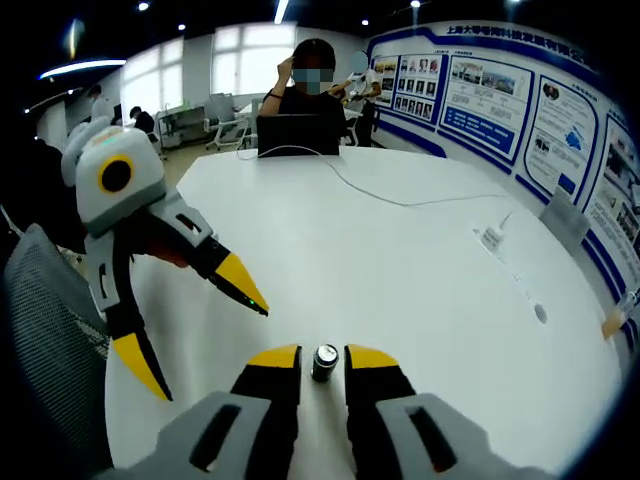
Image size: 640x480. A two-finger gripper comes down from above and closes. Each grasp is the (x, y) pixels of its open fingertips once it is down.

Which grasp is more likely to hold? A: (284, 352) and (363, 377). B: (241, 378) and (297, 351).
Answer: A

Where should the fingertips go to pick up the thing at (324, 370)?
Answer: [[298, 359], [348, 373]]

